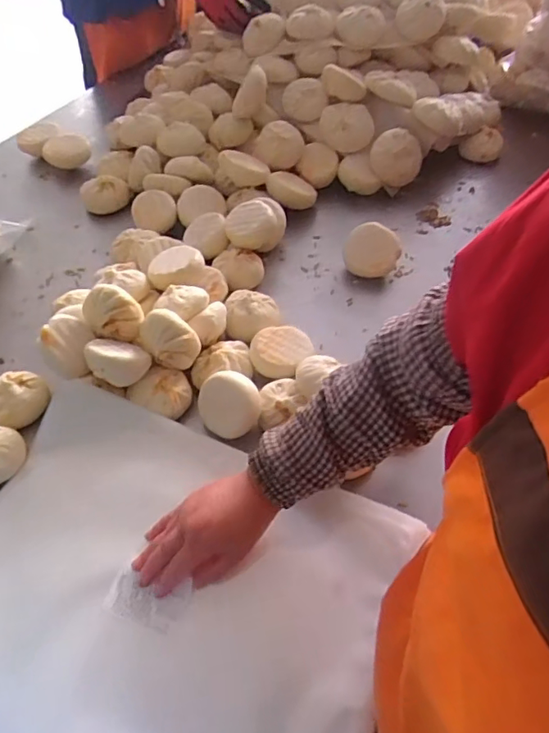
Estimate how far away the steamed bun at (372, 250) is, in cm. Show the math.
Edges: (343, 250), (401, 250)
Actual size ≈ 8.8 cm
Size in the image = 401 - 343 = 58 px
Focal length ≈ 530 px
Depth = focal length × actual size / size in the image = 530 × 8.8 / 58 = 80.4 cm
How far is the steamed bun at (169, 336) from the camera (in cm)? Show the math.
Edges: (145, 315), (193, 363)
Actual size ≈ 8.2 cm
Size in the image = √((193 - 145)² + (363 - 315)²) = 68 px
Depth = focal length × actual size / size in the image = 530 × 8.2 / 68 = 63.9 cm
